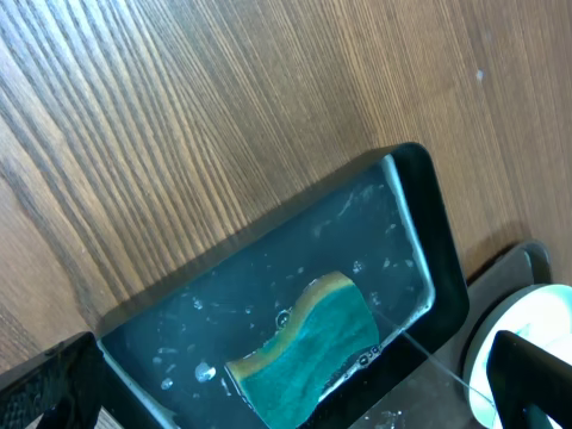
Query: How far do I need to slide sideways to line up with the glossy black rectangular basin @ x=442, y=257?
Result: Right: 12.7cm
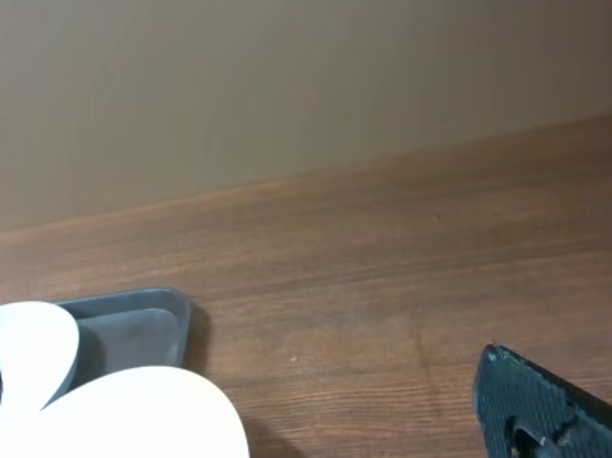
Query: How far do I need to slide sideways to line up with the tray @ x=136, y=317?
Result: Left: 9.0cm
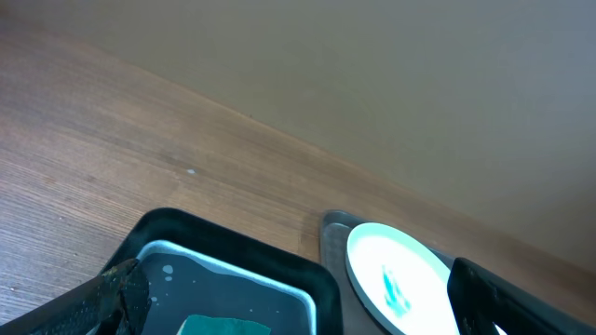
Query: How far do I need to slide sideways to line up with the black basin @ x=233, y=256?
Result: Left: 6.2cm
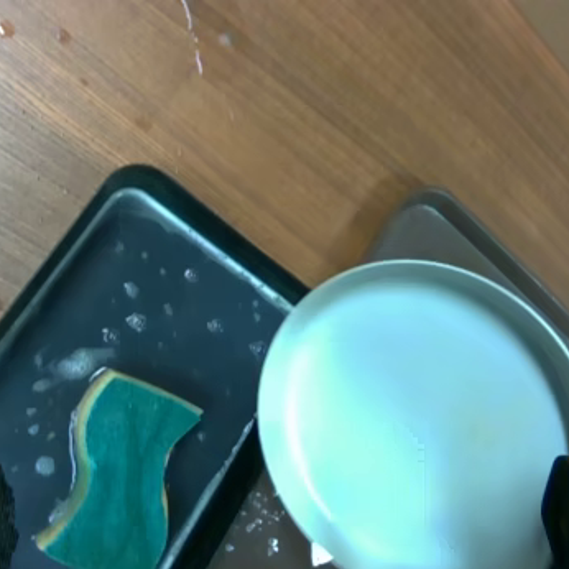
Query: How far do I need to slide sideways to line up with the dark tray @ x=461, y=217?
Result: Right: 15.8cm
